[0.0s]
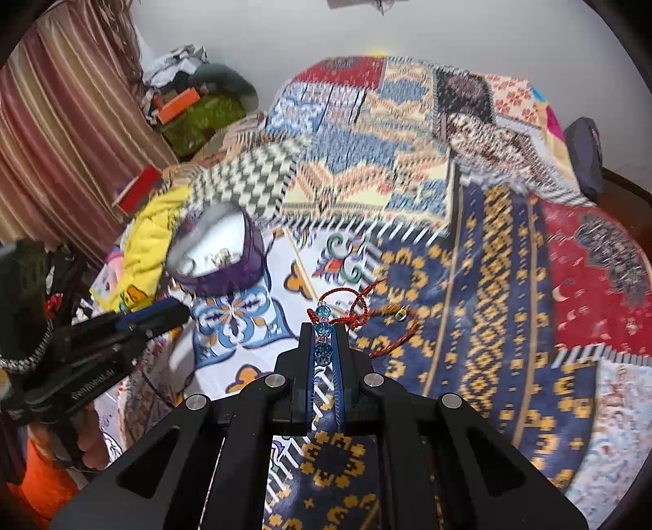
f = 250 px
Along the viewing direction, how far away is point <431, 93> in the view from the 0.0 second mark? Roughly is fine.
~43 cm.
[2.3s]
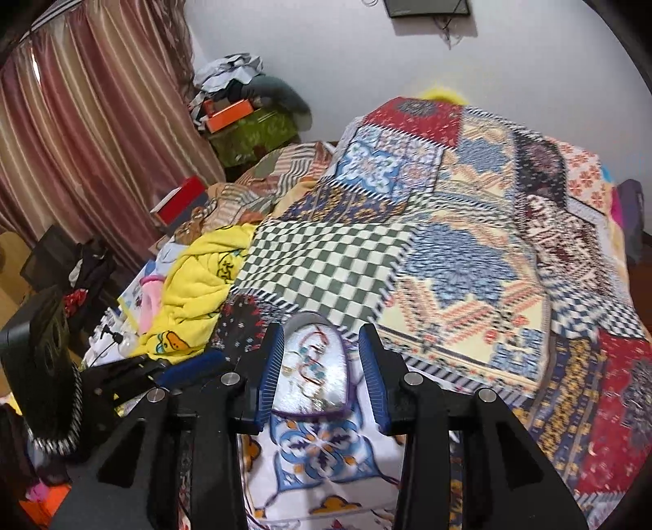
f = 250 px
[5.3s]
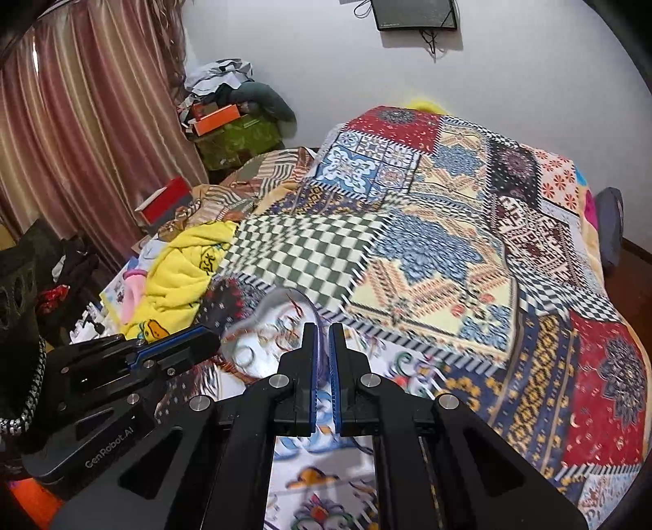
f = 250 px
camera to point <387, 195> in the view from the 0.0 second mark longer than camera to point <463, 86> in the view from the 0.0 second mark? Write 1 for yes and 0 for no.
0
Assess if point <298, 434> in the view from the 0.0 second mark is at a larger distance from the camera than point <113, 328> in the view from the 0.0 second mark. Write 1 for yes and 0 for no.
0
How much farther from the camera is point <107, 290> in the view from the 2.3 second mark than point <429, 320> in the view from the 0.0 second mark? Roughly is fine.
113 cm.
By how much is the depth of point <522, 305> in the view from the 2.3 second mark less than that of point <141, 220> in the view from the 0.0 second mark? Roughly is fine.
30 cm.
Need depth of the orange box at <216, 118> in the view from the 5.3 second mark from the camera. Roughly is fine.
~121 cm.
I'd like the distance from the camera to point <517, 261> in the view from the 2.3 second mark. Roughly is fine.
~23 cm.
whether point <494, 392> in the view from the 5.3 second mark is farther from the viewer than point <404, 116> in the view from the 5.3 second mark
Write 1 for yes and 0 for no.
0
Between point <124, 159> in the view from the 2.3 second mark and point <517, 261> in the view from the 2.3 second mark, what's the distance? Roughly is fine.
~193 cm.
